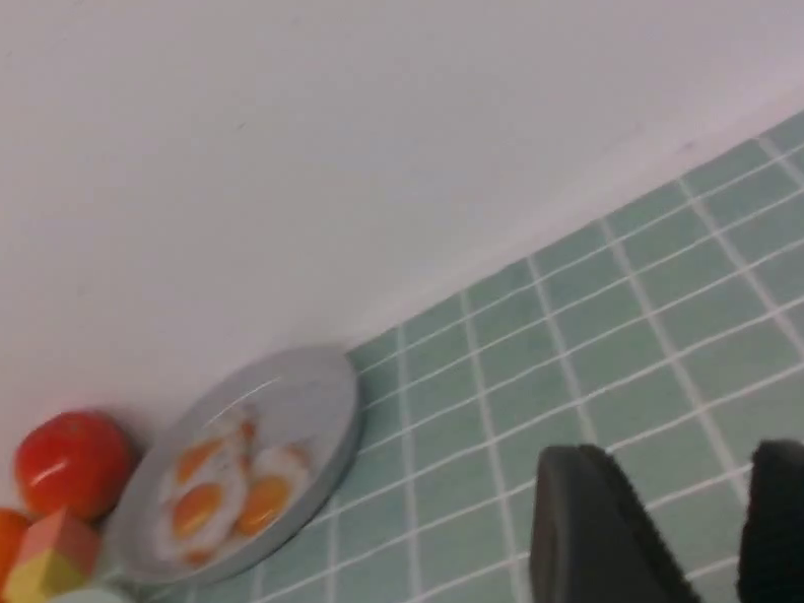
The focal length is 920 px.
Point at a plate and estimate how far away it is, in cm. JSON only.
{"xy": [294, 386], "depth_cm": 62.0}
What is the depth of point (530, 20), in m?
0.520
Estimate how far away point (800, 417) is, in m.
0.363
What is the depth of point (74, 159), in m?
0.569
